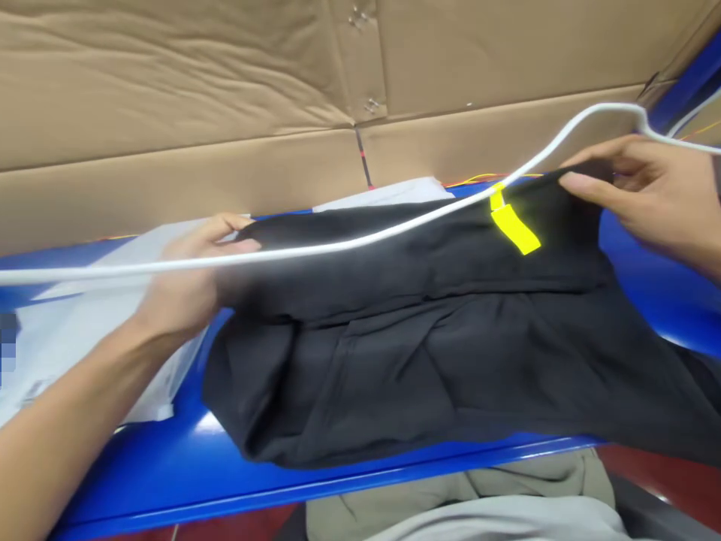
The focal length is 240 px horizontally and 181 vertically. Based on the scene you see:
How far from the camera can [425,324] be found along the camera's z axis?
0.617 ft

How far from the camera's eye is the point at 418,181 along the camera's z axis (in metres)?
0.332

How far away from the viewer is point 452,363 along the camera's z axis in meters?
0.164

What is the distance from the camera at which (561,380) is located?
146 millimetres

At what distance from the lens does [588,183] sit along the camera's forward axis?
164 mm

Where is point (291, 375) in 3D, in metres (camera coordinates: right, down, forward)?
(-0.048, 0.100, 0.178)

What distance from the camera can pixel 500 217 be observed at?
0.398 feet

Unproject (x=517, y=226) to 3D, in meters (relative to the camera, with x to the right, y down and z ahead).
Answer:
(0.087, -0.033, 0.121)

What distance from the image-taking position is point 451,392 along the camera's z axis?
0.489ft

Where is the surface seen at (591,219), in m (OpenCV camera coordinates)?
(0.211, -0.063, 0.191)

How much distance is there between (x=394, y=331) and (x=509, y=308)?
4.03 inches

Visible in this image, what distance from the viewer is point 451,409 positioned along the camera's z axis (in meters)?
0.139

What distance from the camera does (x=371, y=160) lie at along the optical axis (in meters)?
0.326
